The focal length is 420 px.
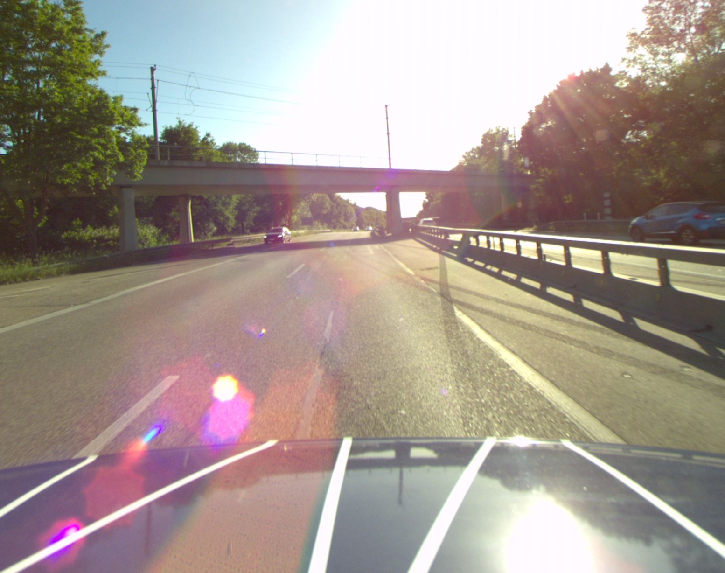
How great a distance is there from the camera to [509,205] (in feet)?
224

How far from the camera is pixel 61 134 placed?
719 inches

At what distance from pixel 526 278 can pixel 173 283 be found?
949cm

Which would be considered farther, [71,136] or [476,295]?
[71,136]

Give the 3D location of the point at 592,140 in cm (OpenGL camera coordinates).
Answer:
(2302, 1476, -4177)

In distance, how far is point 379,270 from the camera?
14.1 metres

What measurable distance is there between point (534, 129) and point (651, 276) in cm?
4413

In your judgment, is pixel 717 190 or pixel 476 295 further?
pixel 717 190

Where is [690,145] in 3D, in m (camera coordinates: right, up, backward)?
(28.17, 12.19, -36.16)

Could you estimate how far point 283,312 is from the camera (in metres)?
8.18

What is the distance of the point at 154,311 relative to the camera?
844 cm

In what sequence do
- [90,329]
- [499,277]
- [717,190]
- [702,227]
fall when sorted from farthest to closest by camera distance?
1. [717,190]
2. [702,227]
3. [499,277]
4. [90,329]

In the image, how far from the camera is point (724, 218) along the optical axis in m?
13.5

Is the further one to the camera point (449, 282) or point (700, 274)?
point (449, 282)

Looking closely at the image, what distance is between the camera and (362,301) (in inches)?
360

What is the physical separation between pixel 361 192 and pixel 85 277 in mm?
34973

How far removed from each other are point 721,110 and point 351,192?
3341cm

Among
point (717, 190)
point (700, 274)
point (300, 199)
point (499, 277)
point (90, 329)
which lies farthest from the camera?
point (300, 199)

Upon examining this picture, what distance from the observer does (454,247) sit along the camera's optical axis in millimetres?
18398

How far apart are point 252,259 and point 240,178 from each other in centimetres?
1401

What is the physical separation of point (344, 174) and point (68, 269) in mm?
22599

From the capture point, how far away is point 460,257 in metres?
16.1

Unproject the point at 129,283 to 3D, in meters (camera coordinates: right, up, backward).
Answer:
(-7.18, 0.13, -12.95)
